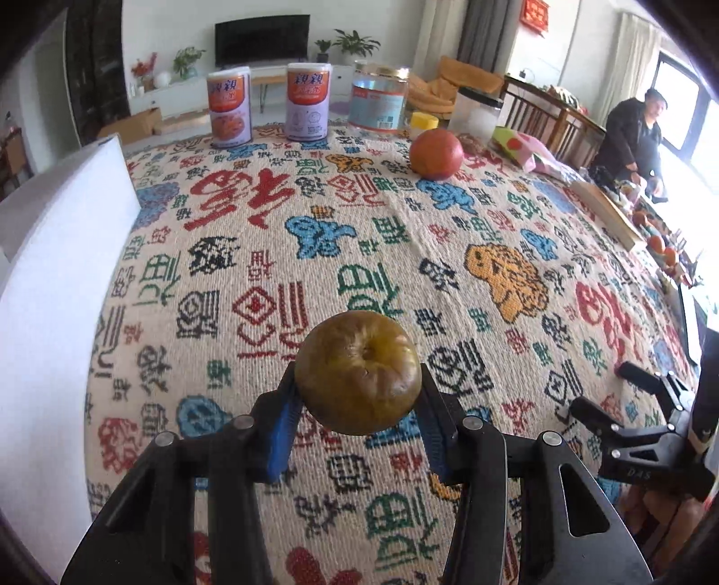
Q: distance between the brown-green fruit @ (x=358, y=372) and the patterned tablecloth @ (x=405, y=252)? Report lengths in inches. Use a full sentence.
The distance separating the brown-green fruit @ (x=358, y=372) and the patterned tablecloth @ (x=405, y=252) is roughly 6.4 in.
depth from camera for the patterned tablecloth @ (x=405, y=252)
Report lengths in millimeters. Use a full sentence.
The patterned tablecloth @ (x=405, y=252) is at a depth of 230 mm.
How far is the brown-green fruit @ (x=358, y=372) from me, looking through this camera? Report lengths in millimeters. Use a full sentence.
In camera coordinates, the brown-green fruit @ (x=358, y=372) has a depth of 85 mm.
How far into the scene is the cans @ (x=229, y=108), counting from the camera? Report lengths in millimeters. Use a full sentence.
Along the camera's viewing axis, the cans @ (x=229, y=108) is 284 mm out.
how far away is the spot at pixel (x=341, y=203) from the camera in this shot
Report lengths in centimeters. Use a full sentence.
Along the camera's viewing axis, the spot at pixel (x=341, y=203) is 26.5 cm out.
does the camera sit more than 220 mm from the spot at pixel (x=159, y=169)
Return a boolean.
True
